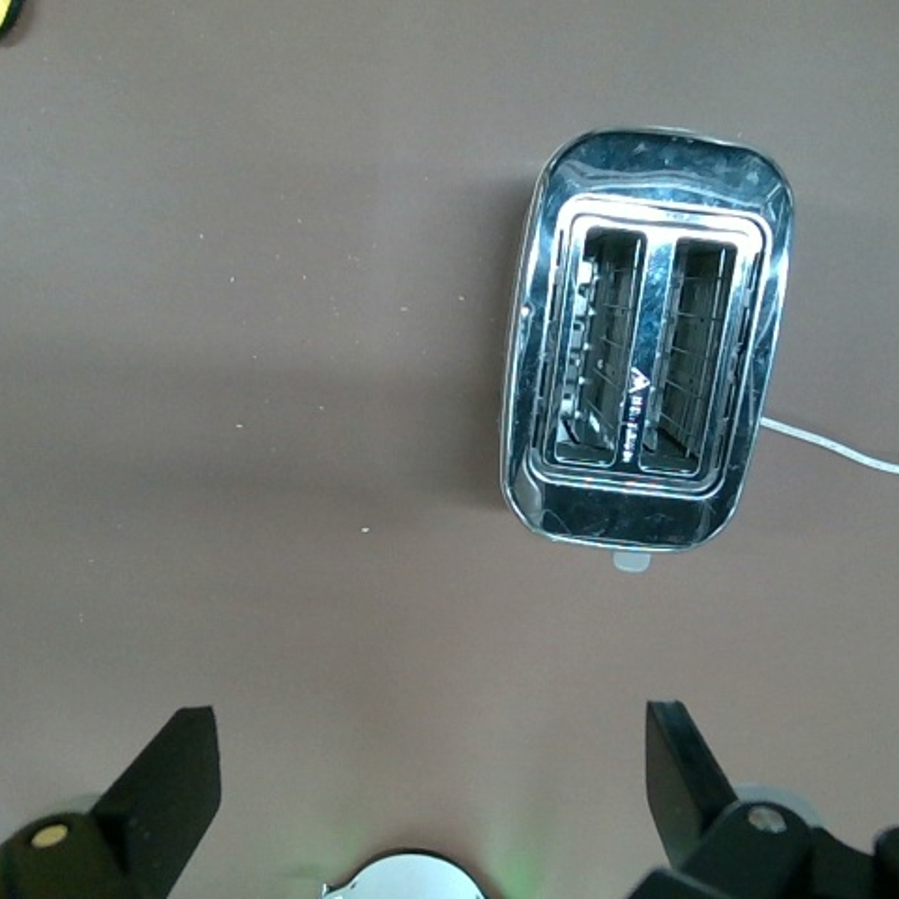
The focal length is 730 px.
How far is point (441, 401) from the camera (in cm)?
61.2
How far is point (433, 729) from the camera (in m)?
0.682
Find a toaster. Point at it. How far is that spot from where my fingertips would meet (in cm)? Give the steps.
Where the fingertips would meet: at (432, 716), depth ~ 16.4 cm
Toaster: at (643, 366), depth ~ 42.7 cm
Ahead = object depth - fingertip depth = 42.7 - 16.4 = 26.3 cm
Right of the fingertips ~ 10.7 cm
Down from the fingertips ~ -11.1 cm
Straight-line distance = sqrt(ahead**2 + right**2 + down**2) = sqrt(26.3**2 + 10.7**2 + (-11.1)**2) = 30.5 cm
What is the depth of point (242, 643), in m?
0.666
